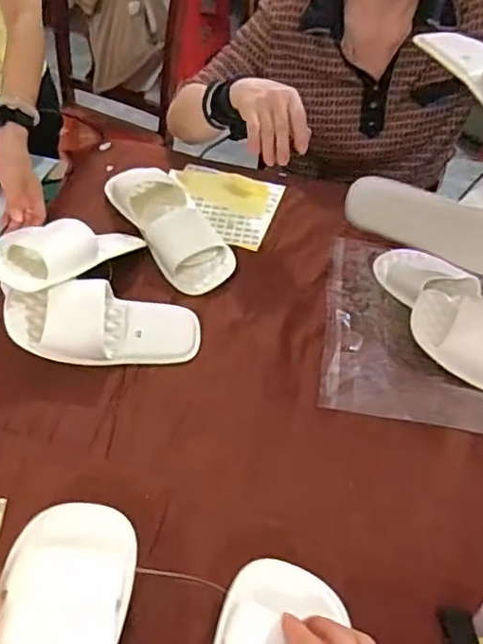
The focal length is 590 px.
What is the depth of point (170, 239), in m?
0.854
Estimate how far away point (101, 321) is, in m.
0.702
